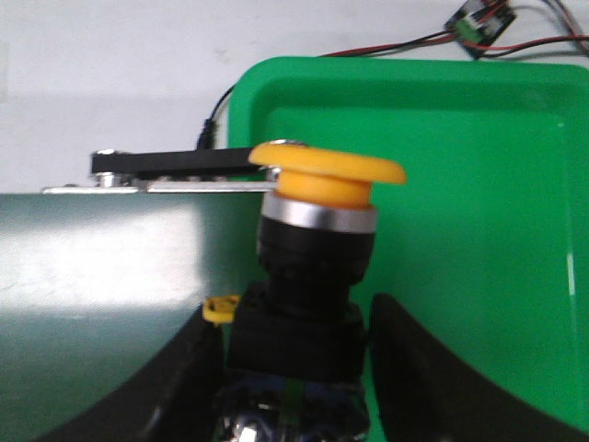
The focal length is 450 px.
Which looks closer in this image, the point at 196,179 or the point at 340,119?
the point at 196,179

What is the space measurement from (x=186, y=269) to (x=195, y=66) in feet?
0.506

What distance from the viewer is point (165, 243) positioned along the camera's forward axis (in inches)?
8.77

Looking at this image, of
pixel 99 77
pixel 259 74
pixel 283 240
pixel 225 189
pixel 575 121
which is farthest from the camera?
pixel 575 121

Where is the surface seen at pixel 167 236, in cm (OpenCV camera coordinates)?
(-6.1, 1.3, 22.3)

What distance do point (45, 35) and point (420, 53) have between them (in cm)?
25.5

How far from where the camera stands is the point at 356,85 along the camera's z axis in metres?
0.292

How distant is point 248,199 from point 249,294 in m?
0.121

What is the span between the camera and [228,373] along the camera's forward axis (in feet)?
0.261

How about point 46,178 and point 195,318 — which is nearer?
point 195,318

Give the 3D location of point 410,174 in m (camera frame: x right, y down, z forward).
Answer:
(0.083, -0.025, 0.314)

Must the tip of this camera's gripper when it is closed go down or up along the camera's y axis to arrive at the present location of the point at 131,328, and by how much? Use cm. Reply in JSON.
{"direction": "down", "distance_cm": 2.4}

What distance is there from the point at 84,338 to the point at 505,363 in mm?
260

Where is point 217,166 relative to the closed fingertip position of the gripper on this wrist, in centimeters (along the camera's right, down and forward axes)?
(-4.1, -5.5, 11.9)

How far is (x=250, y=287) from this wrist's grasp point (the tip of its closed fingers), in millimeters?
18

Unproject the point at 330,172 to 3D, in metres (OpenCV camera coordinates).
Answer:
(0.008, -0.008, 0.096)

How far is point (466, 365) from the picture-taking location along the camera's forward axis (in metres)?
0.081

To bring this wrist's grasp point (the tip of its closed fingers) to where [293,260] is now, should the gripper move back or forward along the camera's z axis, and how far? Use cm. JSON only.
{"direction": "back", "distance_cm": 1.9}

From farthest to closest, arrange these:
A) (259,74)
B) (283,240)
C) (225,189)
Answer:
(259,74)
(225,189)
(283,240)

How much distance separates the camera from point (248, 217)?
0.754ft

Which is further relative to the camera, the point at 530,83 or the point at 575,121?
the point at 575,121

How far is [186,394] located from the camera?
7.4cm

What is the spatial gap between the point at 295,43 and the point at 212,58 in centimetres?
5.9

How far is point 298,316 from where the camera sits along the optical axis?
0.099 meters

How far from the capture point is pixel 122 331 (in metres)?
0.215

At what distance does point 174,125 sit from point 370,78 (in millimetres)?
131

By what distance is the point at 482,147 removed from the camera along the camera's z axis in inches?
12.68
